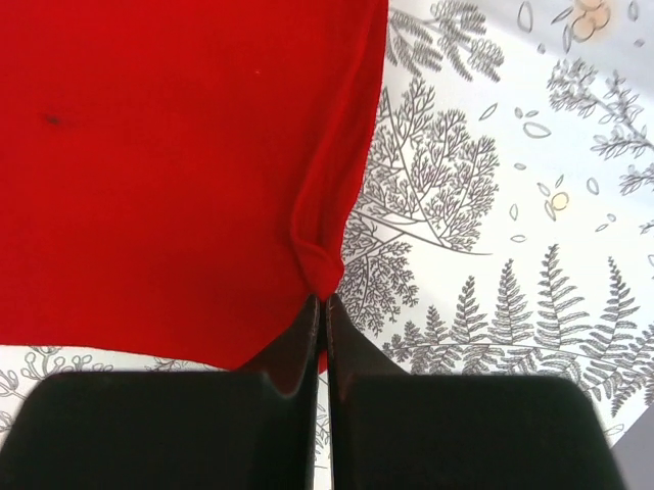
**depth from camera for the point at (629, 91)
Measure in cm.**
15

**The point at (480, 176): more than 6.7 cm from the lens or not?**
yep

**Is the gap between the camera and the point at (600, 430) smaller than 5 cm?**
yep

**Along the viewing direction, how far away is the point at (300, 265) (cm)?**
15

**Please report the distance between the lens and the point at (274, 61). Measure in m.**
0.13

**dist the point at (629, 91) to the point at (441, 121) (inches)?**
3

